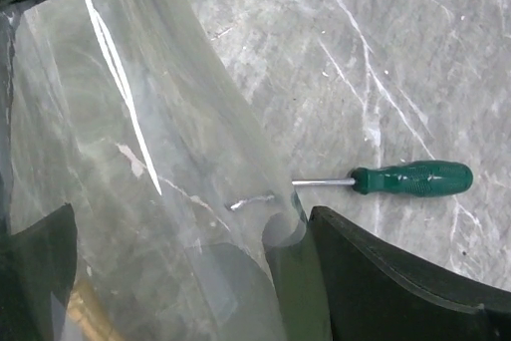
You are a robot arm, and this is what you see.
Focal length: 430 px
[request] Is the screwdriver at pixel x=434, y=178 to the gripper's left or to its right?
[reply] Right
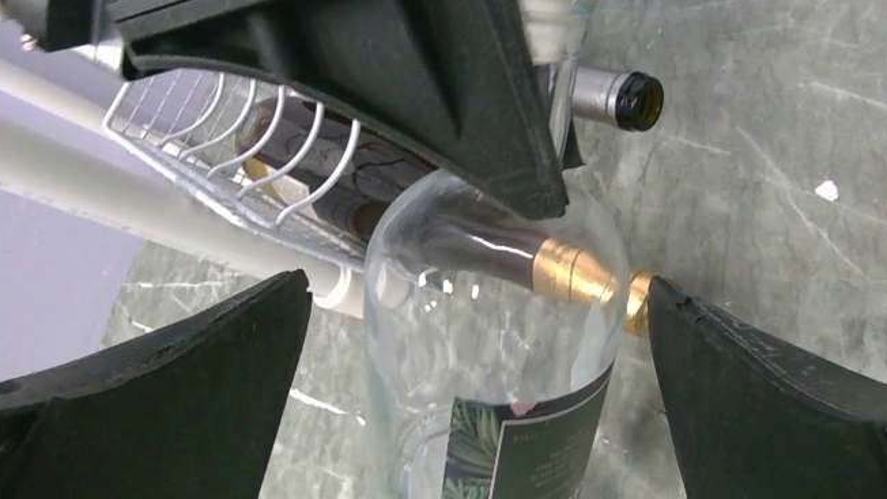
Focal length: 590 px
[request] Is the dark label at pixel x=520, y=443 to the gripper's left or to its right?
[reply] Right
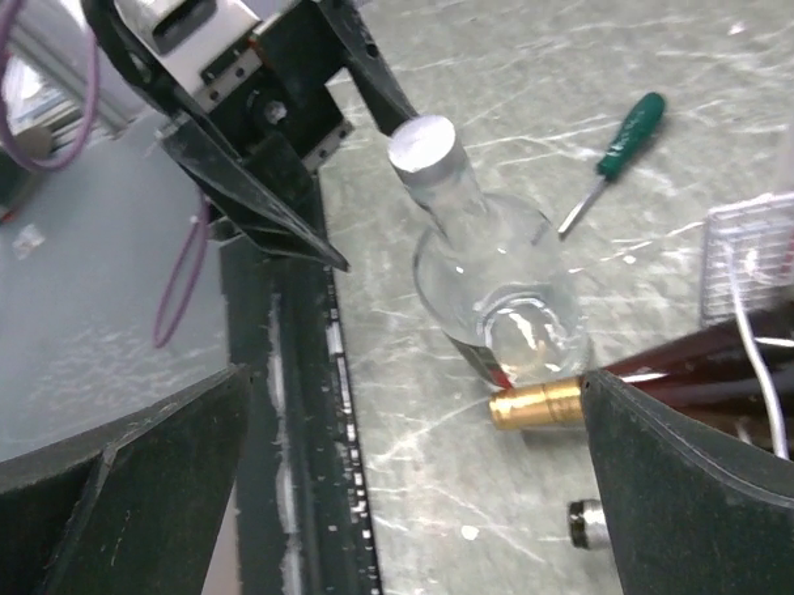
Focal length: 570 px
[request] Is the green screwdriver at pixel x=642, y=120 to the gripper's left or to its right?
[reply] Right
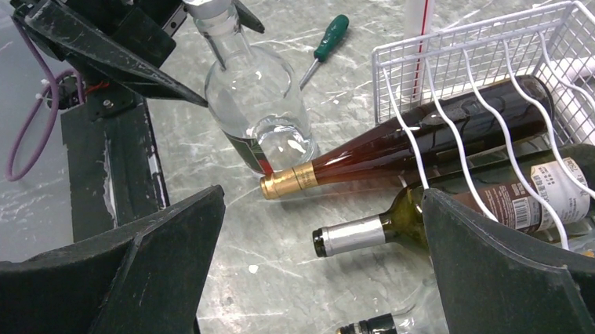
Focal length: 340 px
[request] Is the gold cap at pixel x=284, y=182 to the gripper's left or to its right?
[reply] Left
